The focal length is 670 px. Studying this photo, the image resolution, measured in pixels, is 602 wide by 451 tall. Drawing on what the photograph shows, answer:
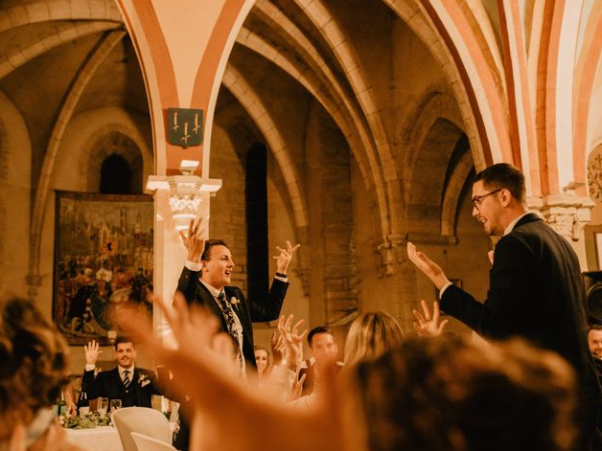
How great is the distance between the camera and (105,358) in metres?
13.8

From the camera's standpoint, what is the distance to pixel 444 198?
12831 millimetres

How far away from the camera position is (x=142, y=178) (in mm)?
15464

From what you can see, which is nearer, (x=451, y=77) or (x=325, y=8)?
(x=451, y=77)

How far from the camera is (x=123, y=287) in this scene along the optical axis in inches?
568

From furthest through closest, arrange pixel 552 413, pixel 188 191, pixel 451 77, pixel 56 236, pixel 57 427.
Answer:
pixel 56 236, pixel 451 77, pixel 188 191, pixel 57 427, pixel 552 413

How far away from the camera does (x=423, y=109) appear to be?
11711 mm

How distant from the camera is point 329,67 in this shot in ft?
40.1

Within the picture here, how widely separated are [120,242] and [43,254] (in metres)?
1.58

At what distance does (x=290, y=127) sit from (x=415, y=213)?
12.5ft

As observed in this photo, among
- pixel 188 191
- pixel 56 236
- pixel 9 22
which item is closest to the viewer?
pixel 188 191

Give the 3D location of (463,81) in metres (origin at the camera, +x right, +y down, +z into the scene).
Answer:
(2.12, -1.87, 8.66)

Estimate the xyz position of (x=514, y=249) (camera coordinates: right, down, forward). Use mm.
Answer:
(802, 90, 2499)

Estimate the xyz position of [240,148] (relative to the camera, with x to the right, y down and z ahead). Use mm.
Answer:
(-1440, -1814, 15733)

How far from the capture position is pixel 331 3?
11491 mm

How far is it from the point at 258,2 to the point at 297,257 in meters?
5.50

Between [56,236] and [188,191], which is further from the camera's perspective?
[56,236]

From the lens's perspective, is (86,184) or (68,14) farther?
(86,184)

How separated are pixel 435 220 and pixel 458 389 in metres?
12.2

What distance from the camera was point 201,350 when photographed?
2.53ft

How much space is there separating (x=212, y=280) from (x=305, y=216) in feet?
36.5

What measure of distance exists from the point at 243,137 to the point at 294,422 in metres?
15.2

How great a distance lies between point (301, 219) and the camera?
1448cm
